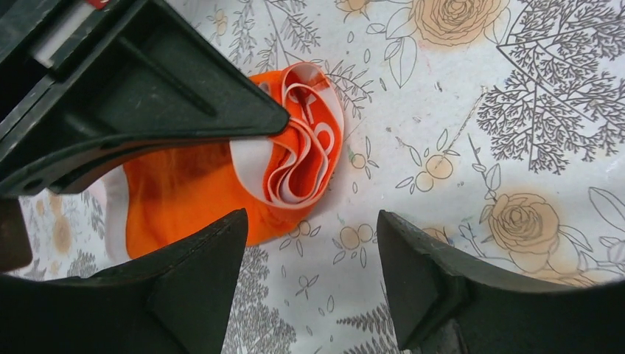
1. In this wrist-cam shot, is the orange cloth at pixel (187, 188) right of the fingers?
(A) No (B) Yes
A
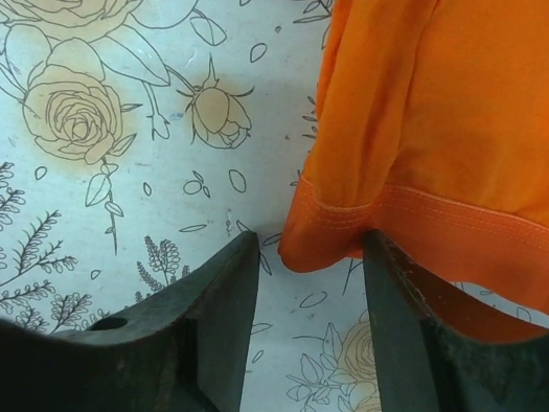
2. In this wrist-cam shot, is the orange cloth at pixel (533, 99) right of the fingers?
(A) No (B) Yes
B
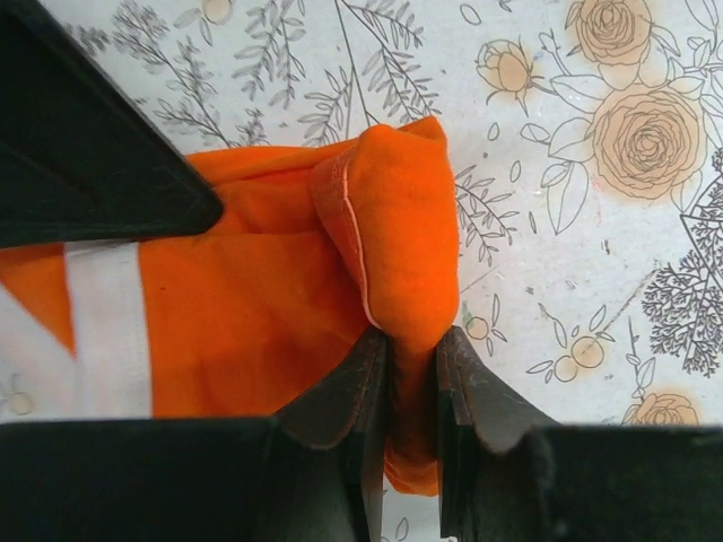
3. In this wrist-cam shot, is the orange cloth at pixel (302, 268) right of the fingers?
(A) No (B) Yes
A
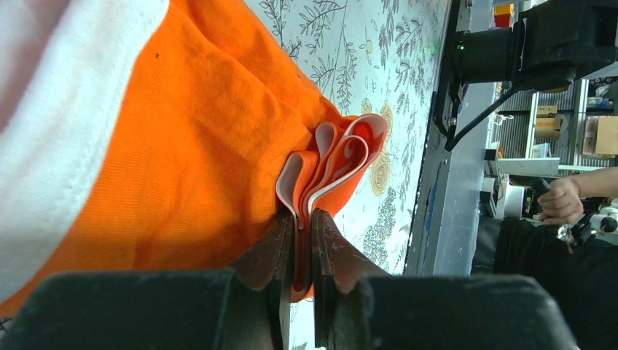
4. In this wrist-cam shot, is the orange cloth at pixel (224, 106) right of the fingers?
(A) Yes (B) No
B
